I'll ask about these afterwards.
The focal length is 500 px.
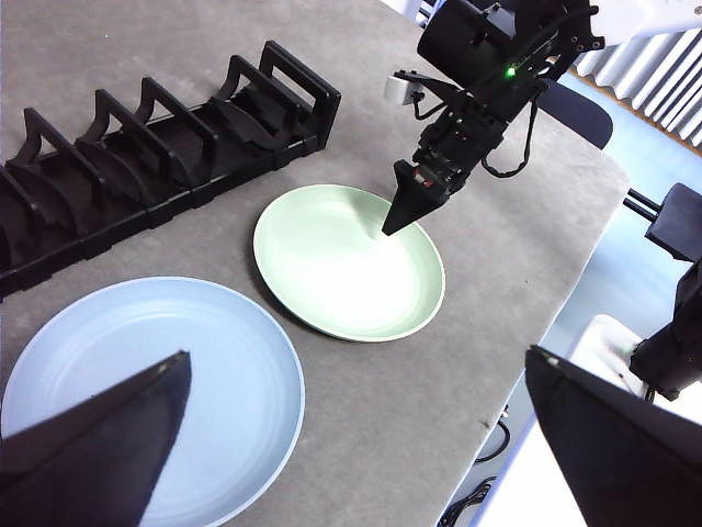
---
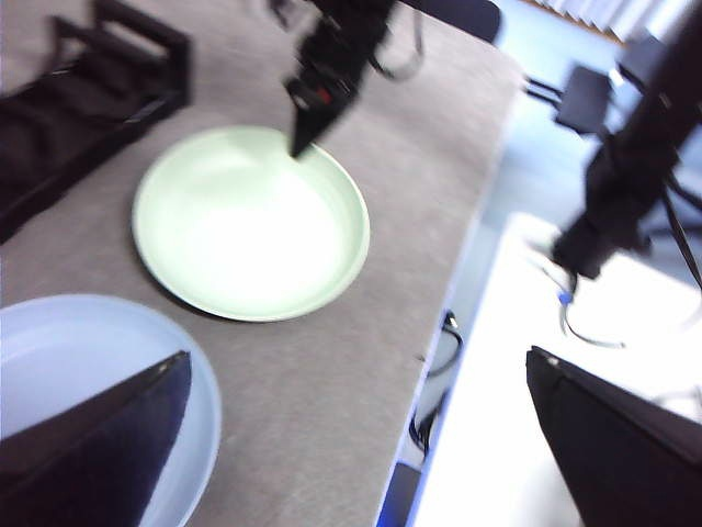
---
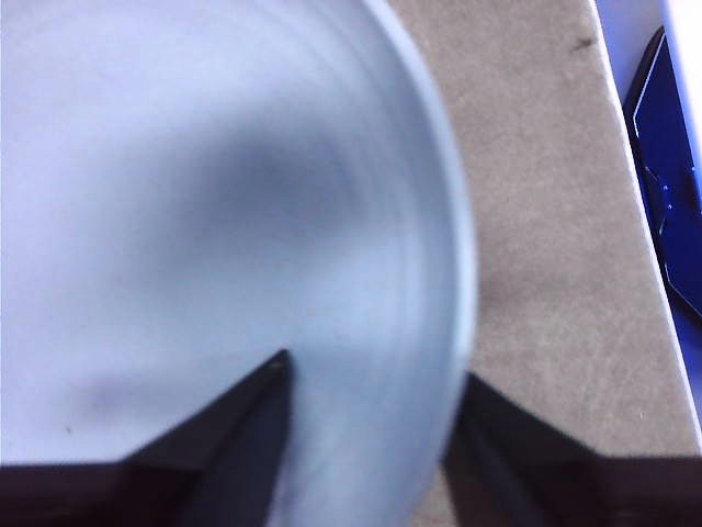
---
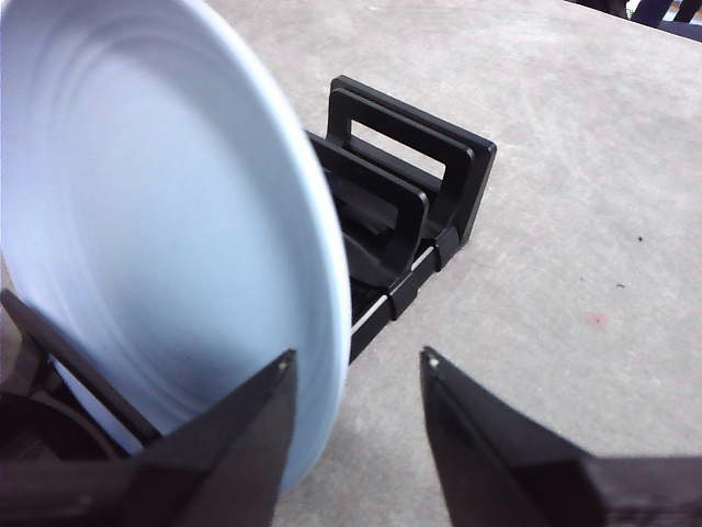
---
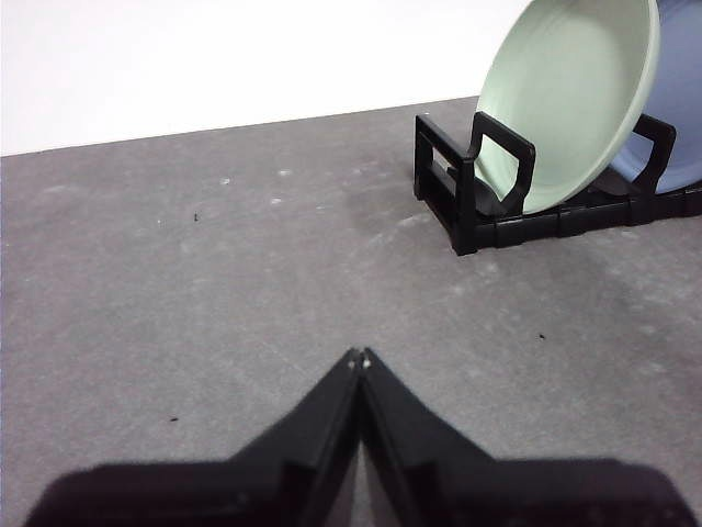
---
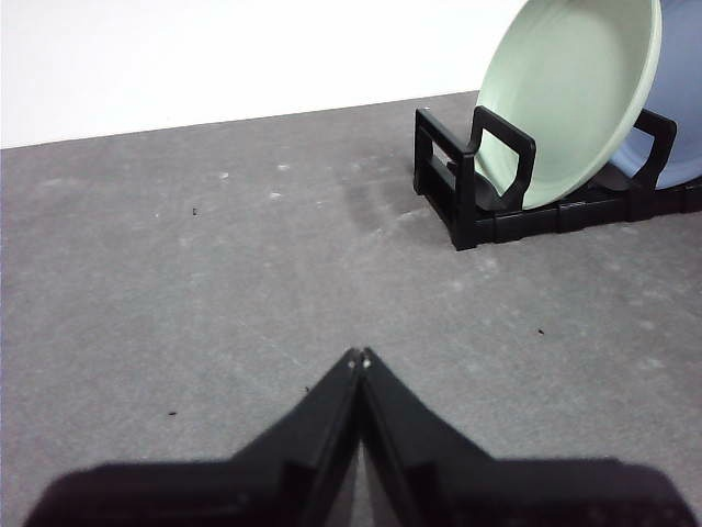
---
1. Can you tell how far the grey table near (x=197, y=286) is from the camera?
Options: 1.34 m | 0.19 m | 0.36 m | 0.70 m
0.36 m
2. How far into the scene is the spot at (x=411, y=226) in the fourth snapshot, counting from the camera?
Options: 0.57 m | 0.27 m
0.27 m
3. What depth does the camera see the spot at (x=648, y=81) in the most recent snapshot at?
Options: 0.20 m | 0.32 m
0.32 m
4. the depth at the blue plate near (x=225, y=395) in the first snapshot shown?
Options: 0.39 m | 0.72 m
0.39 m
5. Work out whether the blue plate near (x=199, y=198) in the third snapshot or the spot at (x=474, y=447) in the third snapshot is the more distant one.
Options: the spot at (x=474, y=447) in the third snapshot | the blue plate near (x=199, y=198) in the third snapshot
the blue plate near (x=199, y=198) in the third snapshot
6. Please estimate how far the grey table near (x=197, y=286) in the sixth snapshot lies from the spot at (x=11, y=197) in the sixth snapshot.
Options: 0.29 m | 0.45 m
0.29 m
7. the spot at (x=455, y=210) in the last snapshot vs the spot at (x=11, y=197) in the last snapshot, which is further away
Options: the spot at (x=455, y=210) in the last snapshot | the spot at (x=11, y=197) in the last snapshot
the spot at (x=11, y=197) in the last snapshot
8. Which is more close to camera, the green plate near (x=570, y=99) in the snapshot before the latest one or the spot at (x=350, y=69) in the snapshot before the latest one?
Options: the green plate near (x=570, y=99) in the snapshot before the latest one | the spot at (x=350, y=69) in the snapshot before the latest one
the green plate near (x=570, y=99) in the snapshot before the latest one
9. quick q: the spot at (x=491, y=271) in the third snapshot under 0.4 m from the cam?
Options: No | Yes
Yes
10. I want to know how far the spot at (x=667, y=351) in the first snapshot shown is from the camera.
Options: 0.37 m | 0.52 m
0.52 m
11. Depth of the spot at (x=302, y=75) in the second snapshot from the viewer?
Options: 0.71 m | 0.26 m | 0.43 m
0.43 m
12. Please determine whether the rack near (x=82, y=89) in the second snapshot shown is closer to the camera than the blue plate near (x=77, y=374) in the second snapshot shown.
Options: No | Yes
No
